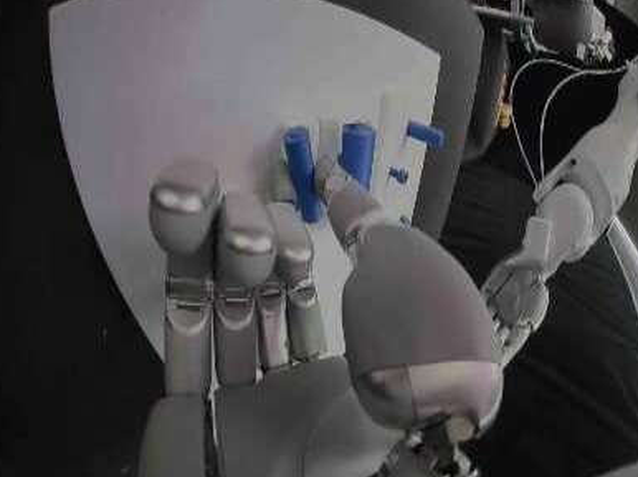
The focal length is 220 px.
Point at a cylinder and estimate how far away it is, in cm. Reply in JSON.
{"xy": [359, 147], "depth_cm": 14.7}
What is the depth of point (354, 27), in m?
0.136
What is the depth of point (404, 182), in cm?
23.3
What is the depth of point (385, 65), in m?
0.177
